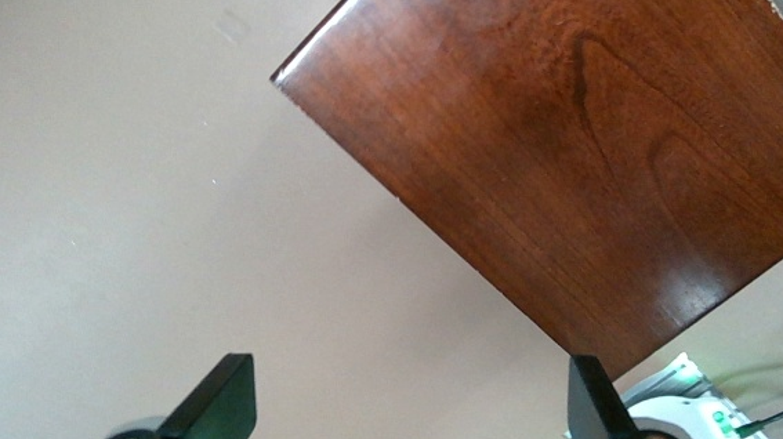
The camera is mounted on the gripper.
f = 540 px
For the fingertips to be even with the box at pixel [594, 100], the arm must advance 18.5 centimeters.
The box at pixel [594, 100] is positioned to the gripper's right.
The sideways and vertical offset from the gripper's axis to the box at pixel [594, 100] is 10.4 centimeters right and 9.4 centimeters up.
